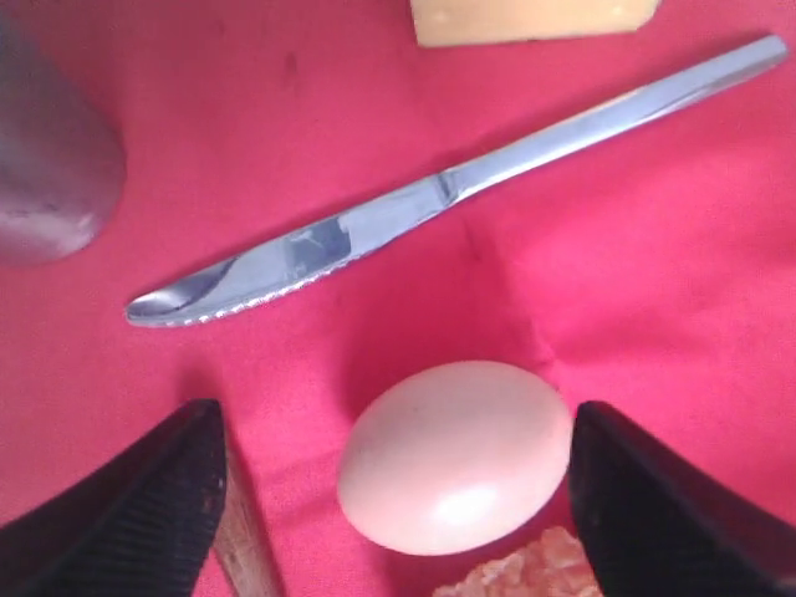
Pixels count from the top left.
Please state the horizontal and vertical adjustment that aligns the gripper's axis with the egg. (in mm)
Right: 12 millimetres, then down: 8 millimetres
From the fingertips, how far forward (along the gripper axis) is the egg, in mm?
7 millimetres
